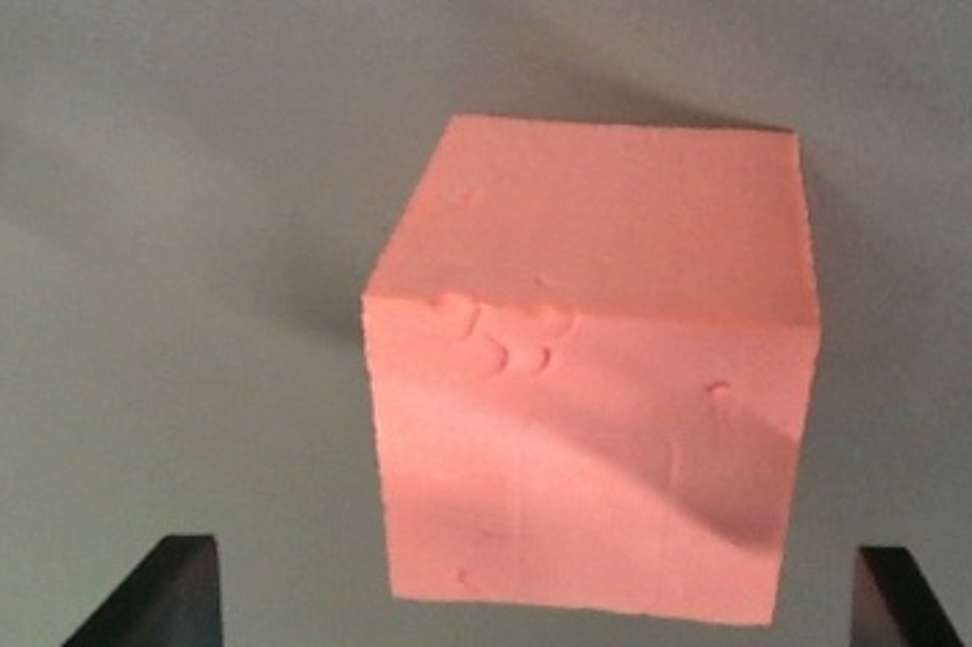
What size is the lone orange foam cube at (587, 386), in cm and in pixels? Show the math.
True size ≈ 8.0 cm
Endpoints: (576, 606), (601, 126)
Size in the image = √((601 - 576)² + (606 - 126)²) = 481 px
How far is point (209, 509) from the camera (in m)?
0.253
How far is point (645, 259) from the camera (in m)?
0.158
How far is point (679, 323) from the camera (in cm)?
14.5
